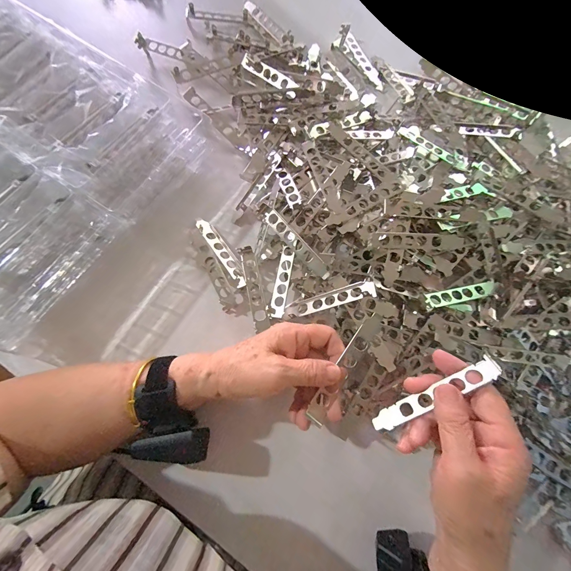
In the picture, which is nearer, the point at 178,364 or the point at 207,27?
the point at 178,364

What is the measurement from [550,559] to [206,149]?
626 mm

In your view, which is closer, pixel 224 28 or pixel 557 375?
pixel 557 375

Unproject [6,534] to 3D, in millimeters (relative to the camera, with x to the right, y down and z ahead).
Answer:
(-158, 142, 158)

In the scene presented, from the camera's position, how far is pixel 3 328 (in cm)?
29.6

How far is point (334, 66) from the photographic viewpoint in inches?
18.30

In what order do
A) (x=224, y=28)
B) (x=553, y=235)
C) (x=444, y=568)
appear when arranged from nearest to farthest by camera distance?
1. (x=444, y=568)
2. (x=553, y=235)
3. (x=224, y=28)

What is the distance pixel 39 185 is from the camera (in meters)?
0.30

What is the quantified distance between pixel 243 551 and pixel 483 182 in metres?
0.53

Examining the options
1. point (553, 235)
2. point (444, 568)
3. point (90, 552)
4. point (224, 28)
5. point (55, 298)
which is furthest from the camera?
point (224, 28)

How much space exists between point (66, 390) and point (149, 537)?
146 millimetres

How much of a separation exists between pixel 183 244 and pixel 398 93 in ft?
1.35

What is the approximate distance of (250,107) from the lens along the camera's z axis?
0.42 meters

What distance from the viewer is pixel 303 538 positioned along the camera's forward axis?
295mm

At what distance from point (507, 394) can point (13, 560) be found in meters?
0.43

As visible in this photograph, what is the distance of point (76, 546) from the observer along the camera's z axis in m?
0.17

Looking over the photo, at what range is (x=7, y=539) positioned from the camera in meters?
0.16

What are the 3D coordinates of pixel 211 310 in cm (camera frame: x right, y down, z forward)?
(-9.2, 3.2, 34.6)

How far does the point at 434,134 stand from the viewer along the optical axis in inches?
16.94

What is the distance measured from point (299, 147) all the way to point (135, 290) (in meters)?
0.29

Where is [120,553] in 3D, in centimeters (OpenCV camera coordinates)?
(-10.7, 17.4, 18.1)

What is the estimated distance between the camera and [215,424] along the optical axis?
0.30 meters

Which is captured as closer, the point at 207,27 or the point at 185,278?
the point at 185,278
